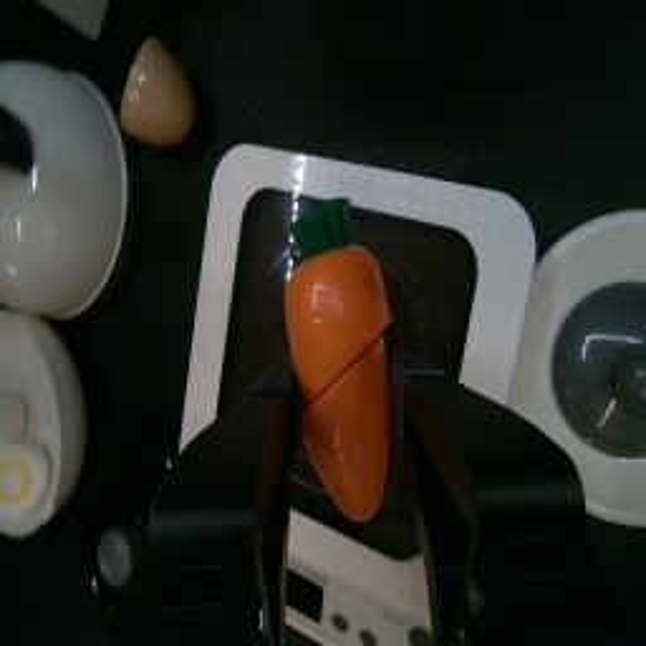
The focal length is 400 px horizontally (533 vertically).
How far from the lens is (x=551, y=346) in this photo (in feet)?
0.576

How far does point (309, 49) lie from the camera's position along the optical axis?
210mm

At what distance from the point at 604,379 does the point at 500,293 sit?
0.056 m

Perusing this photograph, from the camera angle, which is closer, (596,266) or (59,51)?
(596,266)

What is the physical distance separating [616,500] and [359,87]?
18.7 centimetres

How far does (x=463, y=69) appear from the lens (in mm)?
187

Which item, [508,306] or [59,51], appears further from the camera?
[59,51]

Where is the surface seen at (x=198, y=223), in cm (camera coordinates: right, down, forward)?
(-7.5, -4.3, 23.4)

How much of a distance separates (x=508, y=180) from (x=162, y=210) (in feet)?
0.635

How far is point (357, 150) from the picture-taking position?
0.664 feet

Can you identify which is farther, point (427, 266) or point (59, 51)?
point (59, 51)

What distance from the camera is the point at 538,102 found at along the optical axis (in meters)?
0.176

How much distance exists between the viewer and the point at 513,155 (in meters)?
0.180

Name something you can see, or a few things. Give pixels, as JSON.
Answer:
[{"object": "white dish", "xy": [56, 182]}, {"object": "carrot", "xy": [341, 379]}]

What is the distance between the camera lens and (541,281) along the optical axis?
0.568ft

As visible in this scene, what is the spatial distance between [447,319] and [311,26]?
0.136 metres

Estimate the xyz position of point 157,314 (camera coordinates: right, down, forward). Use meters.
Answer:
(-0.104, -0.003, 0.245)

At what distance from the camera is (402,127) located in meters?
0.196
